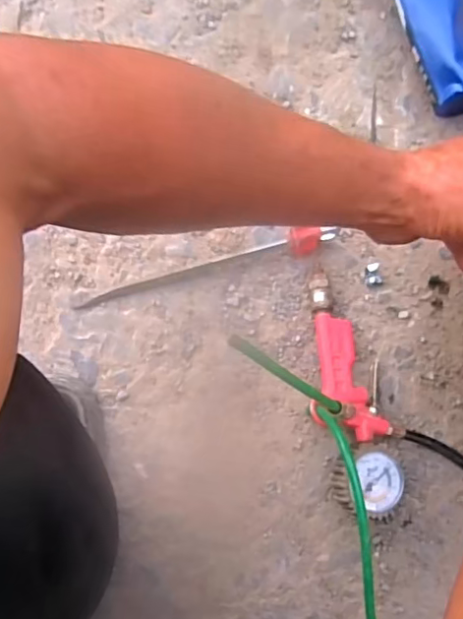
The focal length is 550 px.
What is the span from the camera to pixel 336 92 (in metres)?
0.584

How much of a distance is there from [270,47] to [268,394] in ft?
1.117

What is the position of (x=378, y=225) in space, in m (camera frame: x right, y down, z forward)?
(0.099, -0.050, 0.372)

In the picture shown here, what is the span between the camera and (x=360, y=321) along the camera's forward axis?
1.827 feet

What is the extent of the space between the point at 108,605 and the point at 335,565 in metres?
0.246

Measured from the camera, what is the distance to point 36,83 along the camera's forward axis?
0.223 m

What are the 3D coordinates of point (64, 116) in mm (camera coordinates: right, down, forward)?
(-61, -68, 227)

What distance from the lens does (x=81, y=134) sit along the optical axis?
0.762 feet

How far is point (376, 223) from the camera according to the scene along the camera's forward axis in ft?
1.211

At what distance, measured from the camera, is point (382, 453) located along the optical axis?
50.4 centimetres

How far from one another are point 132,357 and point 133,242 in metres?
0.117

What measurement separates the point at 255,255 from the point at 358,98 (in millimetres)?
182

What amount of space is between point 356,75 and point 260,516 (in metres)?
0.450

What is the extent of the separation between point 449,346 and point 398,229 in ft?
0.717

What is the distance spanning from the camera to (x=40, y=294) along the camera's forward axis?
595mm

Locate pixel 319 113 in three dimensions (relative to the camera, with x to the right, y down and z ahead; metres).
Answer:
(0.091, -0.184, 0.583)

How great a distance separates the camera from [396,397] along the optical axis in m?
0.546

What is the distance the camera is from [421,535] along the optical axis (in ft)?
1.738
